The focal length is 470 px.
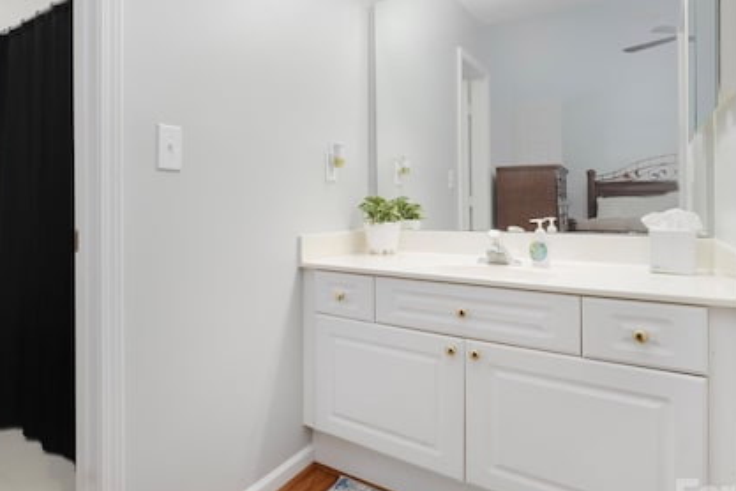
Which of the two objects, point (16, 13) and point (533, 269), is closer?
point (533, 269)

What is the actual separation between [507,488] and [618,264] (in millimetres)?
824

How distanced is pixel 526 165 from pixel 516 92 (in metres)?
0.28

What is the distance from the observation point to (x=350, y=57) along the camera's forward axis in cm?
198

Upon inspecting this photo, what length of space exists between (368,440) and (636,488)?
726 millimetres

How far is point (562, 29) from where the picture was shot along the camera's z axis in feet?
5.89

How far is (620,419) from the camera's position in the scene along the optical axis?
1297 mm

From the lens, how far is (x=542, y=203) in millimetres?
1874

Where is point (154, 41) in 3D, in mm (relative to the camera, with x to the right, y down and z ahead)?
(-553, -527, 1111)

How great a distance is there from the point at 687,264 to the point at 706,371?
0.43 meters

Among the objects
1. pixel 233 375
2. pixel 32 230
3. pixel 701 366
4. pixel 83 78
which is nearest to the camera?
pixel 83 78

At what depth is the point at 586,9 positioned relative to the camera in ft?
5.73

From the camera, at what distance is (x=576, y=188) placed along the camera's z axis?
5.93ft

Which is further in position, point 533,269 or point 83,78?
point 533,269

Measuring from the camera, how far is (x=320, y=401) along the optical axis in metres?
1.74

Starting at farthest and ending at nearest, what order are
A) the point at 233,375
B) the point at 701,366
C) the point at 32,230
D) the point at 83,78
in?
the point at 32,230 > the point at 233,375 > the point at 701,366 > the point at 83,78

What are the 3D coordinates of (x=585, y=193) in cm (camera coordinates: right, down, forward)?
(74, -19, 180)

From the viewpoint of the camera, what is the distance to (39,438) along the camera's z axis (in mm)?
1834

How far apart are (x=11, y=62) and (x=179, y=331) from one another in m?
1.60

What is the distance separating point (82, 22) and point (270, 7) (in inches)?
27.4

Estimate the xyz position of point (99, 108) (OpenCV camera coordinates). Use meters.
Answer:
(-0.62, -0.32, 0.99)

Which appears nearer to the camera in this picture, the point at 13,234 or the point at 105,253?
the point at 105,253

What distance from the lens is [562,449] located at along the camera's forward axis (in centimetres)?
137
